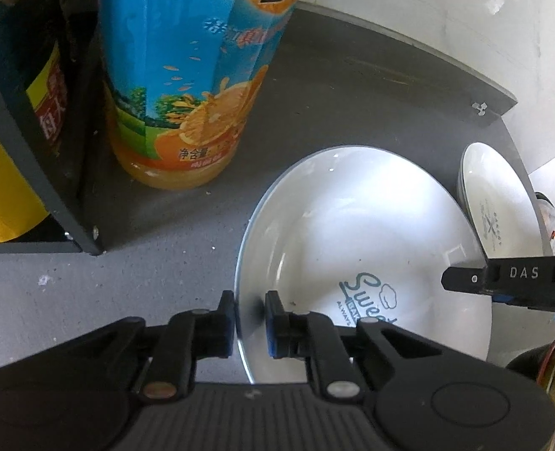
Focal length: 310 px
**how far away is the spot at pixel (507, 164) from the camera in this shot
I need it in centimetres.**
I'd say 29.9 centimetres.

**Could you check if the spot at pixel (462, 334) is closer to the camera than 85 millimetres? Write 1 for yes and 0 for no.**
0

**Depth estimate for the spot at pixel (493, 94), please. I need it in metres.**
I'd estimate 0.369 metres.

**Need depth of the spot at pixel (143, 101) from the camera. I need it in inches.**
It's roughly 4.8 inches from the lens.

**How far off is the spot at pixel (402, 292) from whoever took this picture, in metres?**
Roughly 0.200 metres.

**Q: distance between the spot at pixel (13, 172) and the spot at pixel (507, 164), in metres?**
The distance is about 0.441 metres.

